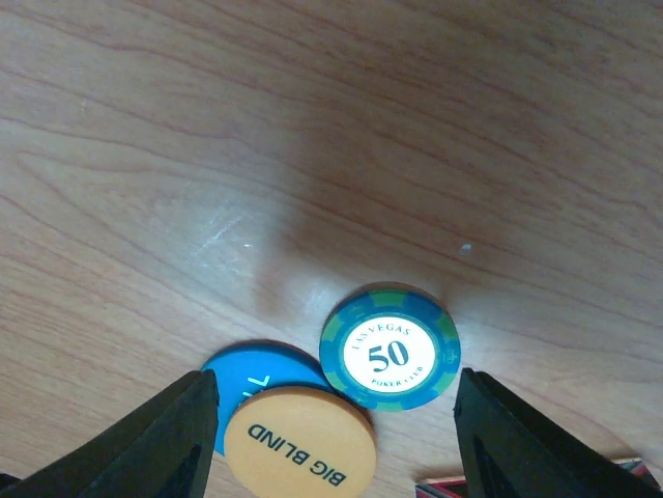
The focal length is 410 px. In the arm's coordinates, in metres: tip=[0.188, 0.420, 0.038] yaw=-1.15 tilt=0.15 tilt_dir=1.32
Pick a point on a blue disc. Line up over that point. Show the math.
Blue disc: at (390, 344)
Going straight down, the gripper lands at: (345, 343)
Gap right in the image ≈ 0.012 m
Gap up in the image ≈ 0.001 m
Image right, in the arm's axes = (cos(yaw), sin(yaw)) = (cos(-1.15), sin(-1.15)) = (0.408, -0.913)
Image up, in the arm's axes = (-sin(yaw), cos(yaw)) = (0.913, 0.408)
Move = gap right * image right + gap up * image up = 0.012 * (0.408, -0.913) + 0.001 * (0.913, 0.408) = (0.006, -0.011) m
New position = tip + move = (0.188, 0.420) + (0.006, -0.011) = (0.194, 0.409) m
Distance to move = sqrt(0.006^2 + (-0.011)^2) = 0.013 m
Lined up to begin with (within 0.02 m)? 0.013 < 0.02, so yes
